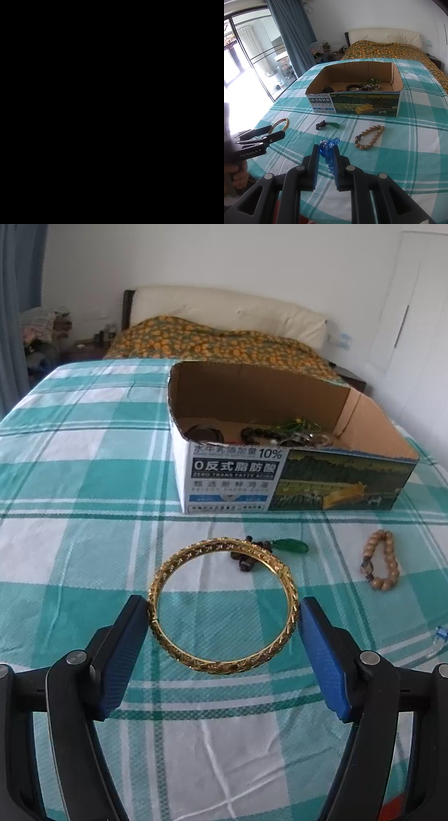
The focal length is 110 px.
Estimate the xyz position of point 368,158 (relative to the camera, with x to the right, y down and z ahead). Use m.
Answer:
(0.072, 0.099, 0.205)

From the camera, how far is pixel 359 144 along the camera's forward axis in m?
0.236

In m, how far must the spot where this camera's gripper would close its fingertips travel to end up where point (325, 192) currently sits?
0.123

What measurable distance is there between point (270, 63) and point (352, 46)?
230.3 centimetres

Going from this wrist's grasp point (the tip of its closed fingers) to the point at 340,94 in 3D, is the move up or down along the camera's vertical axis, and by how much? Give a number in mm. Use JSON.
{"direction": "up", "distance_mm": 90}

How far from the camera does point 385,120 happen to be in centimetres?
26.7

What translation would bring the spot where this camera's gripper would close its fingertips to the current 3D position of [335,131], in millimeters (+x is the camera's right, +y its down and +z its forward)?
(12, 6, 157)

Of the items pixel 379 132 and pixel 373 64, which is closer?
pixel 379 132

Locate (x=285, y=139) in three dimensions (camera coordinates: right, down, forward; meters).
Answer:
(-0.160, 0.087, 0.301)

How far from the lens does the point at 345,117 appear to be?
312 mm

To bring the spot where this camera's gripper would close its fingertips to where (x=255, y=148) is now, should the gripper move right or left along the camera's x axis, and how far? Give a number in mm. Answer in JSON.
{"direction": "left", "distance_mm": 112}

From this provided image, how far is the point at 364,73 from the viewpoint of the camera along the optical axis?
15.61 inches

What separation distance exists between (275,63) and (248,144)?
10.176 feet

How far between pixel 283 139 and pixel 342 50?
2.563m

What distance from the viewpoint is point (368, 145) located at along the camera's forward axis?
220mm

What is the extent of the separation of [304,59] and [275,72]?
1.311 m

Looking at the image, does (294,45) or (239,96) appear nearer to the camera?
(294,45)

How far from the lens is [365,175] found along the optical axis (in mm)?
61

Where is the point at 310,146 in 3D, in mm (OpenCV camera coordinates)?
(-66, 90, 264)

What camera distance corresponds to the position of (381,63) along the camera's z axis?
13.49 inches

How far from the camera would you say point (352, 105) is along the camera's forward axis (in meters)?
0.285

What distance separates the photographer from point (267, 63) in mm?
2407

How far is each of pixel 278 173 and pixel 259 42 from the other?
3474mm

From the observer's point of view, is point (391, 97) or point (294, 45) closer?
point (391, 97)

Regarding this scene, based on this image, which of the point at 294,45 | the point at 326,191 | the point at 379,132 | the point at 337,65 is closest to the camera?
the point at 326,191

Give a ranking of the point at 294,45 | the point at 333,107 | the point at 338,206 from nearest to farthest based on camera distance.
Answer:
the point at 338,206, the point at 333,107, the point at 294,45

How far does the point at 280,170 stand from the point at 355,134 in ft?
0.732
